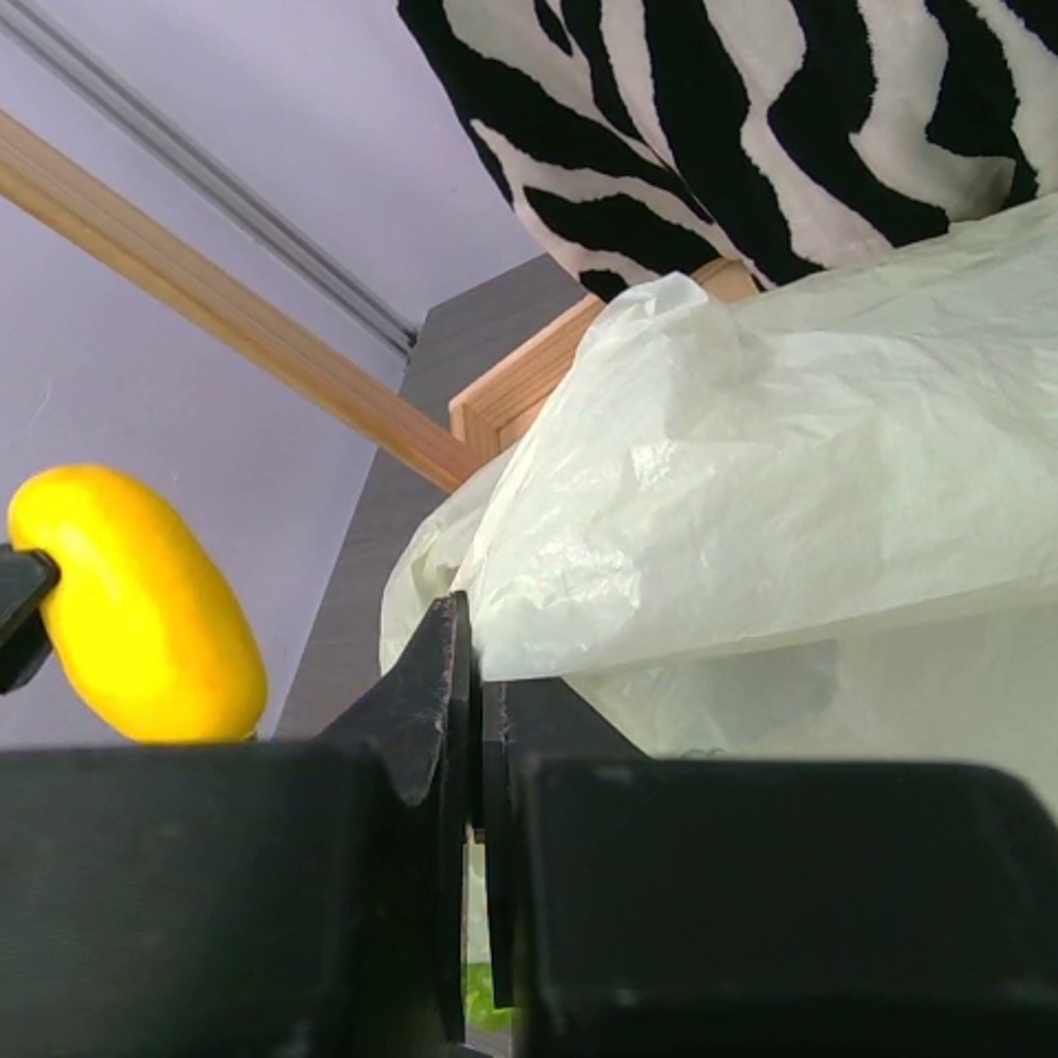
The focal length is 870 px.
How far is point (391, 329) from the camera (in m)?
1.037
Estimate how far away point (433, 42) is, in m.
0.513
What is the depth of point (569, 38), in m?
0.503
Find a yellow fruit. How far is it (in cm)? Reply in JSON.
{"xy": [146, 622], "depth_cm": 27.4}
